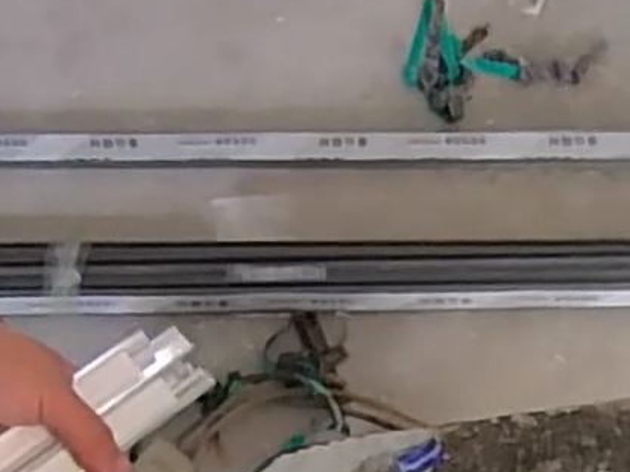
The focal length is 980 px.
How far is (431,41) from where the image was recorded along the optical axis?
1572 mm

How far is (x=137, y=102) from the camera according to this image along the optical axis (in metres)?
1.55

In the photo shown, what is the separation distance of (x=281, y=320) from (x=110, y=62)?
512mm

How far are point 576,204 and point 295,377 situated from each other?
0.49 metres

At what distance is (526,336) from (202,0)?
74.3 cm

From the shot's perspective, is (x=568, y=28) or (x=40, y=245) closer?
(x=40, y=245)

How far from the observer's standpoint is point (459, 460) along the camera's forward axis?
1.835 ft

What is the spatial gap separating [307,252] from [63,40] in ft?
1.81

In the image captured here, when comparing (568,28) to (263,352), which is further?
(568,28)

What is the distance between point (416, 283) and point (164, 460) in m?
0.44

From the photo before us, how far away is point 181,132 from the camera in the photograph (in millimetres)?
1508

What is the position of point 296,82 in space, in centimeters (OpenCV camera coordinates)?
(-2.9, -23.9, 155.6)

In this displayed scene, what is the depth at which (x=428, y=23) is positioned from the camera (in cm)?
158.7

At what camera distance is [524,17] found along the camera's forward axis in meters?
1.61

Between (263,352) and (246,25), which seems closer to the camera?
(263,352)

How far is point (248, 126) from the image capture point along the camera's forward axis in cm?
152.8

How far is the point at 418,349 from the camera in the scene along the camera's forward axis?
144.9 cm

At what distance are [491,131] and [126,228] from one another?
0.57 m

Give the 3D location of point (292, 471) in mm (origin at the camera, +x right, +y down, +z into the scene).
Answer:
(-13, 136, 557)

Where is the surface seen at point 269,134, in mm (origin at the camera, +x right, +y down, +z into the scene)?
(-71, -156, 1522)

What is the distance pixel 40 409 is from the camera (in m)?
0.45
